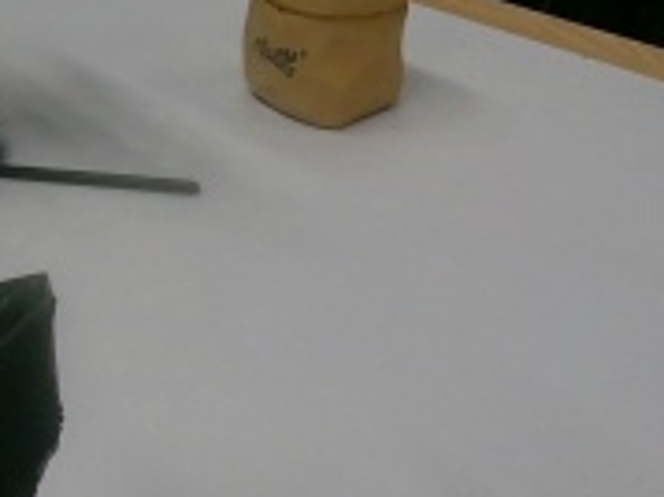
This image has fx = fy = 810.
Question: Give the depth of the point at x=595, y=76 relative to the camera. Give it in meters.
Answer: About 0.462m

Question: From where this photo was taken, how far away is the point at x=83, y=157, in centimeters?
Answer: About 38.0cm

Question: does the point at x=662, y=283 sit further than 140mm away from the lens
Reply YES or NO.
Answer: YES

